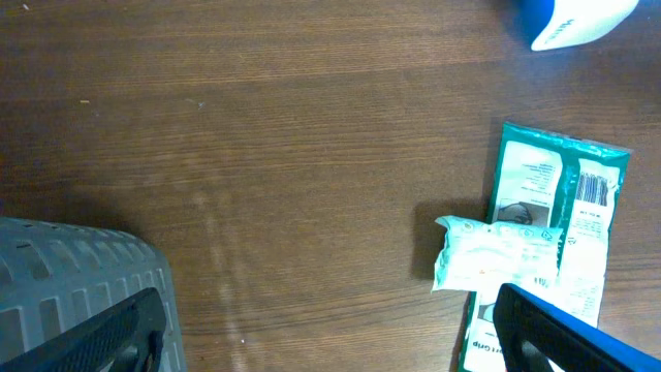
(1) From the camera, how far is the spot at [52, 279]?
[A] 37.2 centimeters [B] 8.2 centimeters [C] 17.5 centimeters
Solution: [C]
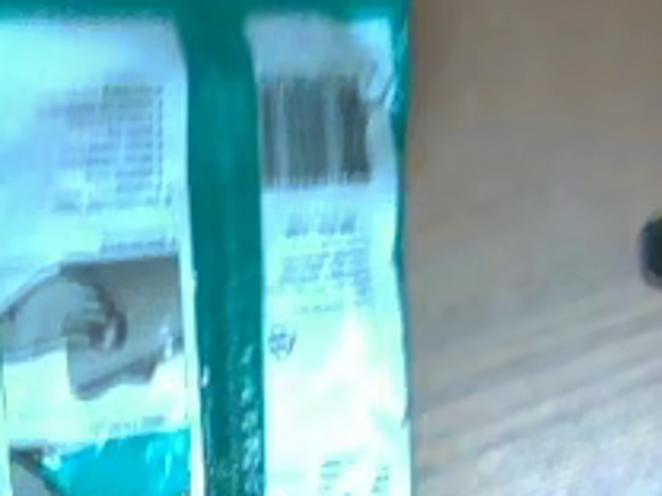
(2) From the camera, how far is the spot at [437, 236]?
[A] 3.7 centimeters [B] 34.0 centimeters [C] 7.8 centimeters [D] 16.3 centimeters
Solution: [B]
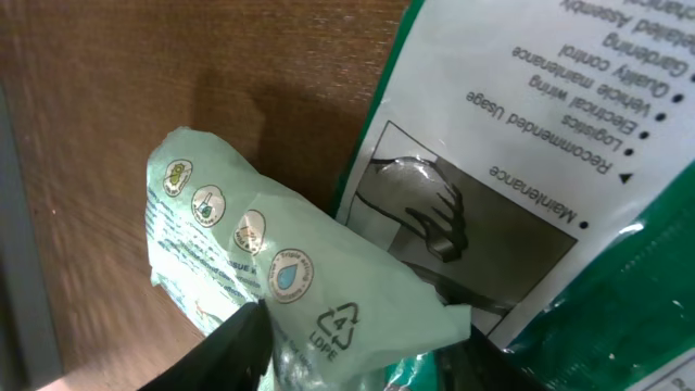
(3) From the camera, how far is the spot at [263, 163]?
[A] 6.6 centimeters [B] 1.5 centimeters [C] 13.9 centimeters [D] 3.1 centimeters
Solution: [C]
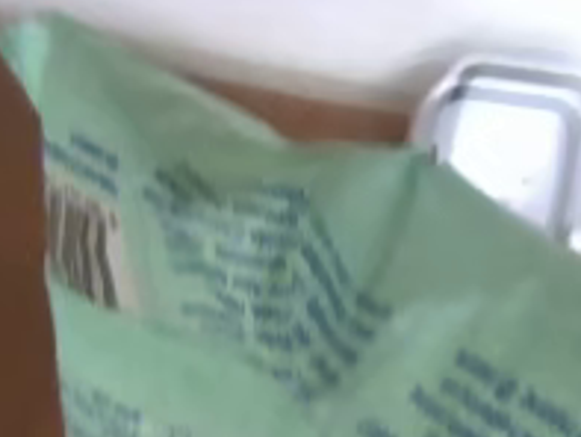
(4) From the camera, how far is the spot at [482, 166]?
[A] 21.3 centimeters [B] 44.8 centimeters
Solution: [B]
